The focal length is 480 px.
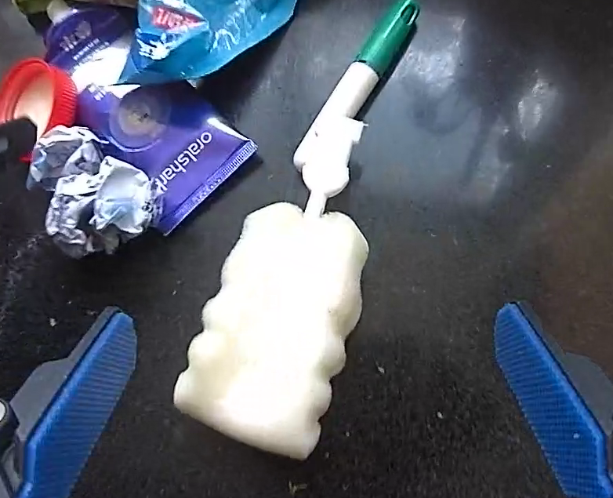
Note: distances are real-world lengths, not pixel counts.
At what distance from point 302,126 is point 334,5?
0.070 m

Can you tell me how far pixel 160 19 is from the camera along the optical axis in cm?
18.3

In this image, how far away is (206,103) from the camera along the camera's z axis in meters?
0.199

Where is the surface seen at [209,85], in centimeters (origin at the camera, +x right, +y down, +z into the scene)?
(-4.5, -7.4, 20.9)

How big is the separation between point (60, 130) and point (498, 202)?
187mm

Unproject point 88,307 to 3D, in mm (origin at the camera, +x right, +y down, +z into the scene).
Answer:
(-92, 27, 190)

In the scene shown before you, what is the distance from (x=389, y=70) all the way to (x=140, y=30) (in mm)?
110

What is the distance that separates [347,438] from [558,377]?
99 millimetres

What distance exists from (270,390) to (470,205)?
0.104 metres

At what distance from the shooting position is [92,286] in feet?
0.628

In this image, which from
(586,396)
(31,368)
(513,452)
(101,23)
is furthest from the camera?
(101,23)

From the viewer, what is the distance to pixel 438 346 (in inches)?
6.72

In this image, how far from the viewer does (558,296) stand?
16.9 centimetres

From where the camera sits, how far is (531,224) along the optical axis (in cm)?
17.7

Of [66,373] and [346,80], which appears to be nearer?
[66,373]

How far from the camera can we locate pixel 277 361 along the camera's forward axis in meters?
0.144

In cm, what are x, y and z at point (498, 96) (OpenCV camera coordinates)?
(8.5, -6.5, 19.2)

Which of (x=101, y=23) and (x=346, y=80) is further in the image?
(x=101, y=23)

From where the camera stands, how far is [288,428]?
14.1 centimetres

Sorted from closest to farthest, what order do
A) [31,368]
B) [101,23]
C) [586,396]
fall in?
[586,396]
[31,368]
[101,23]

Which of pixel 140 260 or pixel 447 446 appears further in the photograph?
pixel 140 260

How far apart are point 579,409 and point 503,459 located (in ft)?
0.322

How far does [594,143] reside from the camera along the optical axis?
18.1cm
